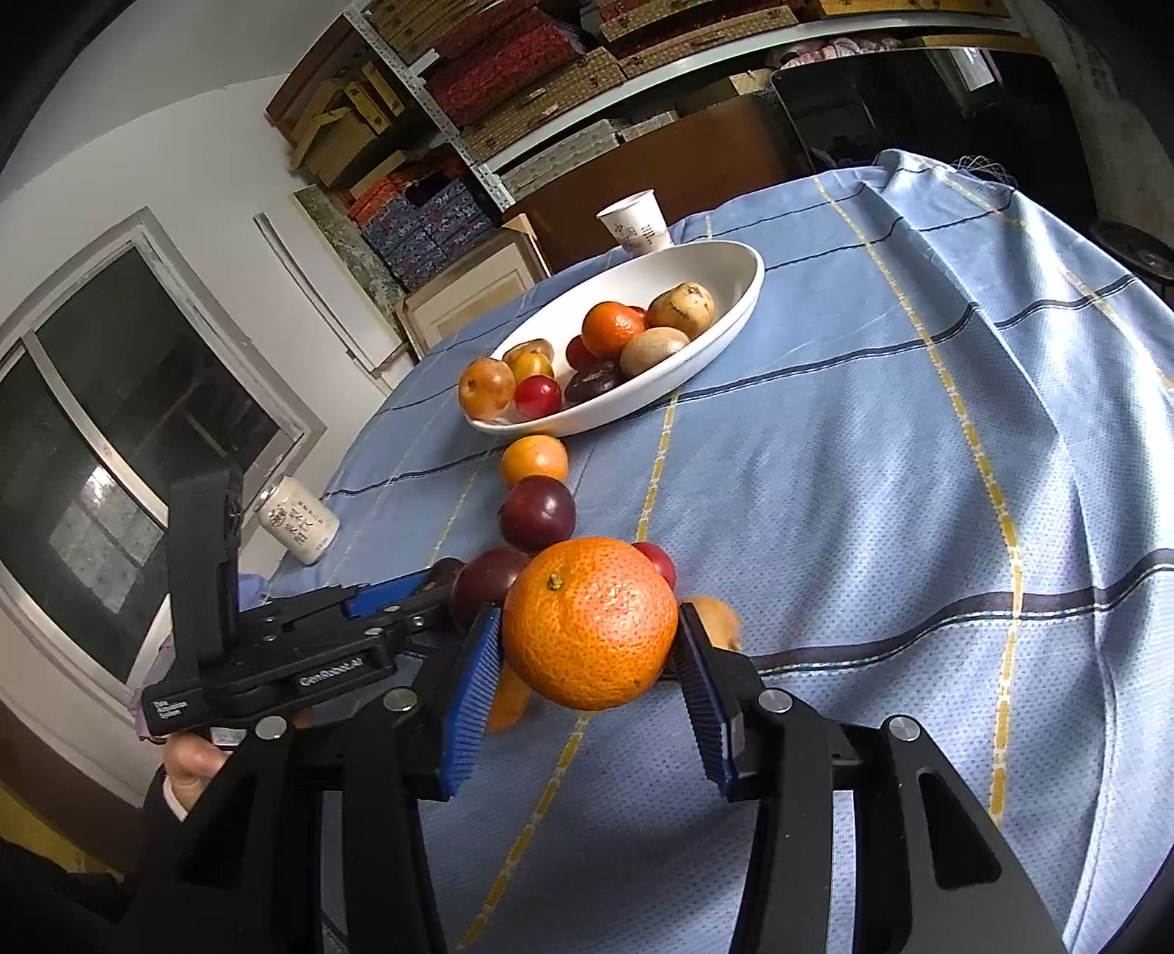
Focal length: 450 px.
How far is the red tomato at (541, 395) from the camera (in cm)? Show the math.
True span ~ 3.3 cm
Edges: (515, 404), (560, 389)
Span in the image = sqrt((560 - 515)**2 + (404 - 389)**2) = 47 px
Distance from the camera = focal length * true span / span in the image = 450 * 3.3 / 47 = 31.6 cm
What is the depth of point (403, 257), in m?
1.507
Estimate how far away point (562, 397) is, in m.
0.320
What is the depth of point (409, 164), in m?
1.335
